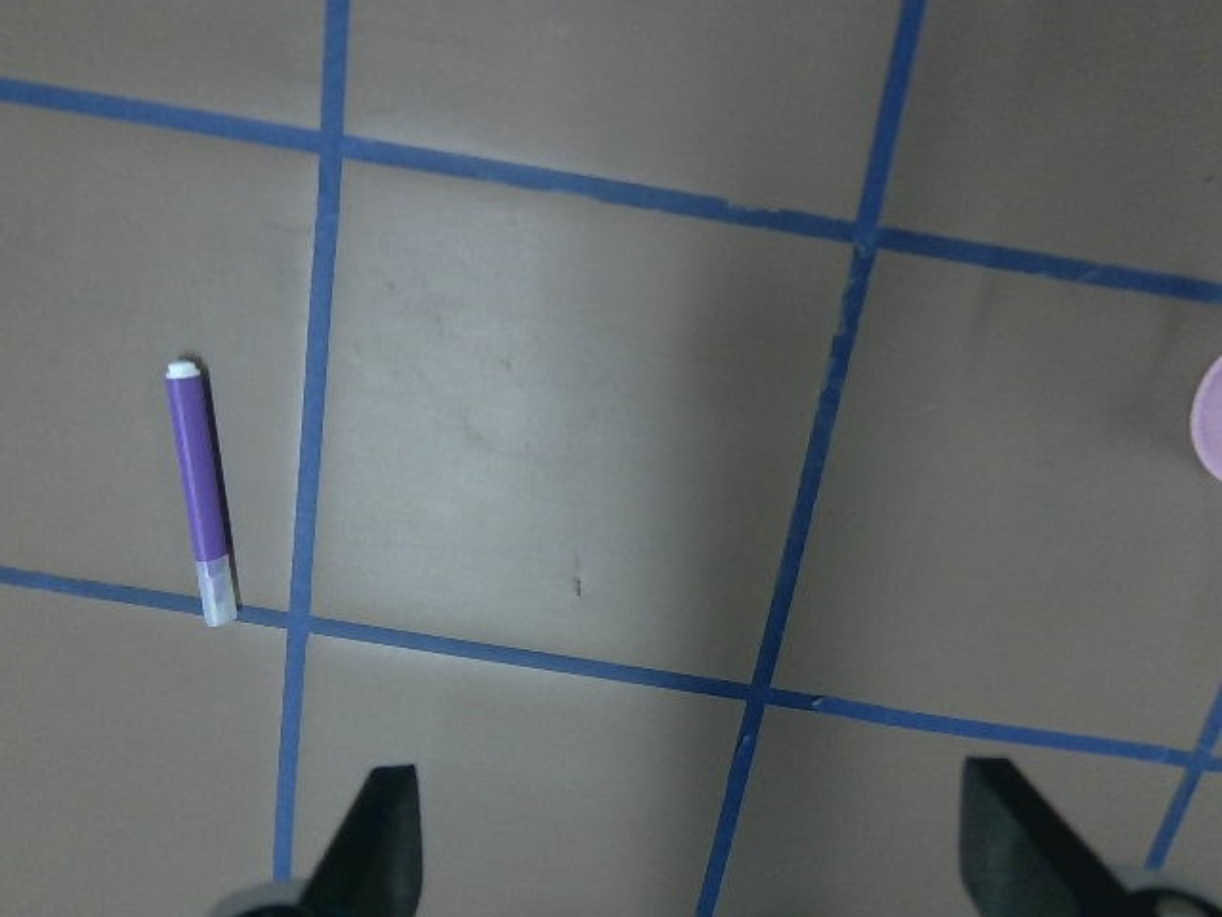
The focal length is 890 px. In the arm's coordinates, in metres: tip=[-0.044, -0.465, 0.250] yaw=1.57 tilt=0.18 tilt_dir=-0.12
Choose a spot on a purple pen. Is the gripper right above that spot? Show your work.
Purple pen: pixel (184, 383)
Going straight down, the gripper lands at: (656, 418)
Gap right in the picture ≈ -0.217 m
Gap up in the picture ≈ 0.025 m
Picture right, in the arm's axes = (cos(yaw), sin(yaw)) = (cos(1.57), sin(1.57)) = (0.001, 1.000)
Picture up, in the arm's axes = (-sin(yaw), cos(yaw)) = (-1.000, 0.001)
Move = gap right * picture right + gap up * picture up = -0.217 * (0.001, 1.000) + 0.025 * (-1.000, 0.001) = (-0.025, -0.217) m
New position = tip + move = (-0.044, -0.465) + (-0.025, -0.217) = (-0.069, -0.682) m
Distance to move = sqrt((-0.025)^2 + (-0.217)^2) = 0.218 m
Lined up (within 0.02 m)? 0.218 >= 0.02, so no
